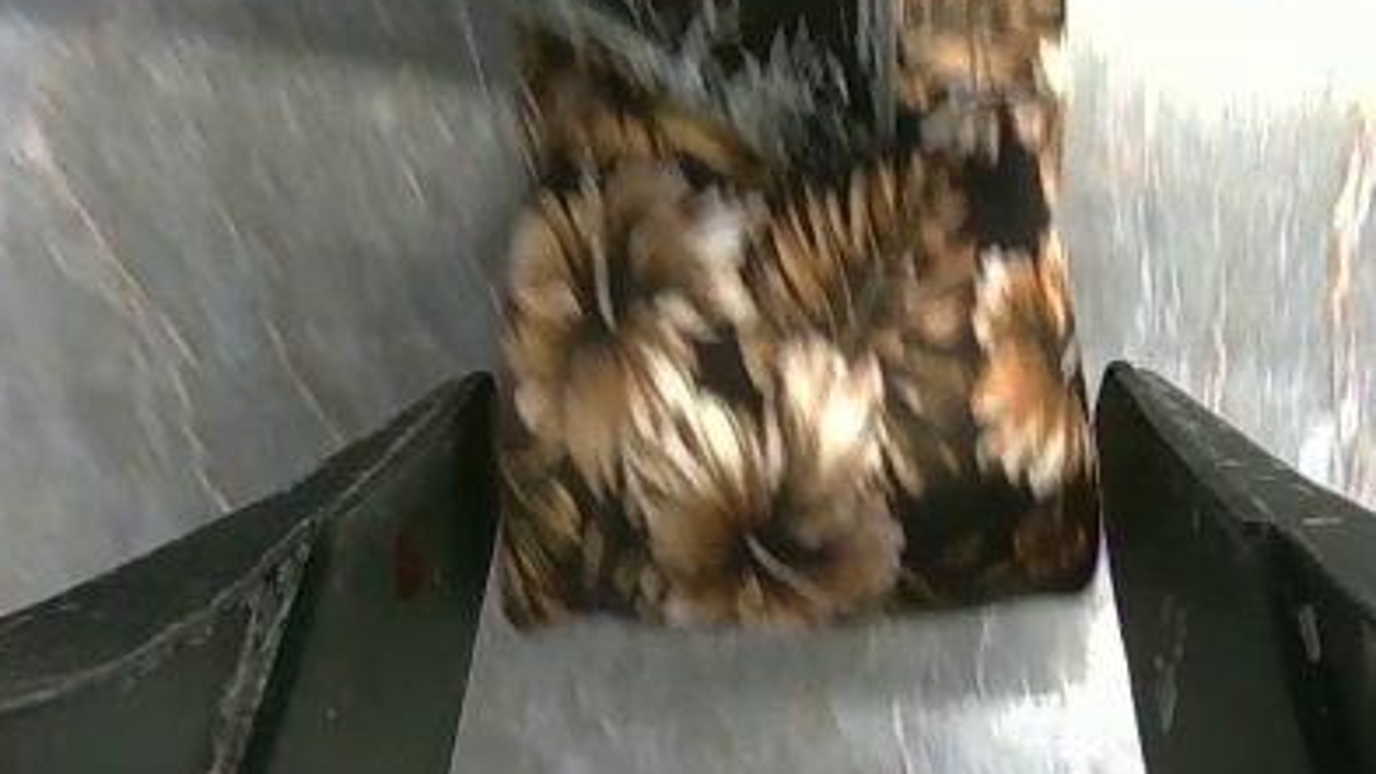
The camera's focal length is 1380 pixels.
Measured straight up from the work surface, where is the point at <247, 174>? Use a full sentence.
Relative to the work surface, the height of the point at <247, 174> is 0 millimeters.
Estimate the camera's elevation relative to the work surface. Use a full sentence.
The lens's height over the work surface is 168 millimeters.
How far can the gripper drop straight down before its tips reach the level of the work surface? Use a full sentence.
The tool tip's height over the work surface is 20 millimeters.
